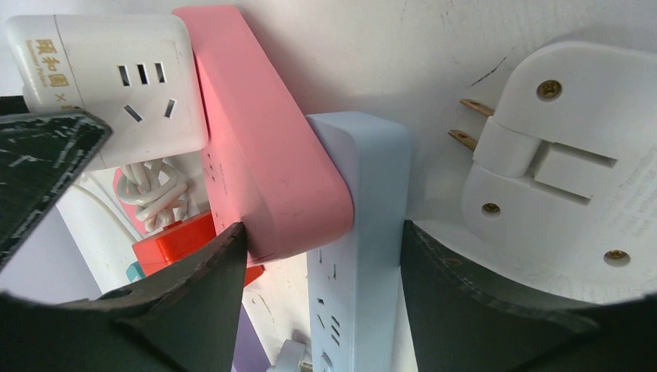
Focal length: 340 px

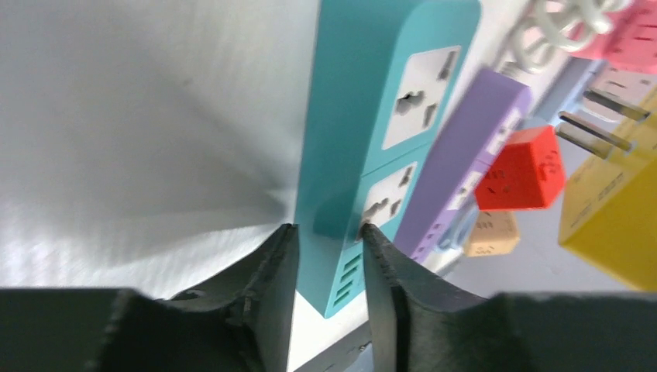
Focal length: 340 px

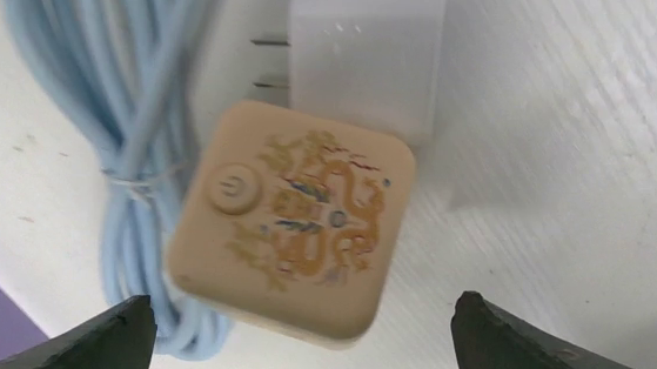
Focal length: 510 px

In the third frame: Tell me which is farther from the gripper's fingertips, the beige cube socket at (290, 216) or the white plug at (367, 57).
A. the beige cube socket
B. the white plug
B
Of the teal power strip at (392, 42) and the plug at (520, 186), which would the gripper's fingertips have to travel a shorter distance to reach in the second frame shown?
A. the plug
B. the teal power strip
B
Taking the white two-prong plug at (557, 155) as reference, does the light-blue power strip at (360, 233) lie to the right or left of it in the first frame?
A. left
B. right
A
